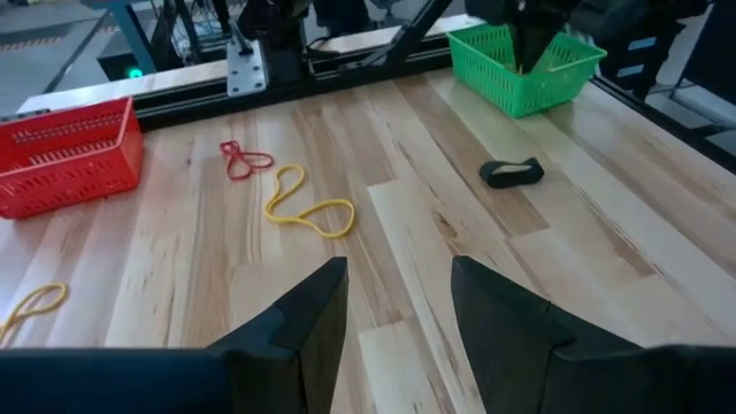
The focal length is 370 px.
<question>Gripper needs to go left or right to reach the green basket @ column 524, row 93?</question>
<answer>right</answer>
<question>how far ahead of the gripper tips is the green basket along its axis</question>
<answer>314 millimeters</answer>
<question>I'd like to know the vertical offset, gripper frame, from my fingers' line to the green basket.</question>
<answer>37 millimeters up</answer>
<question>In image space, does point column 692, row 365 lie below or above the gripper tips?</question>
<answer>below</answer>
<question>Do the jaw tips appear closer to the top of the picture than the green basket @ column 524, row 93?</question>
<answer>no</answer>
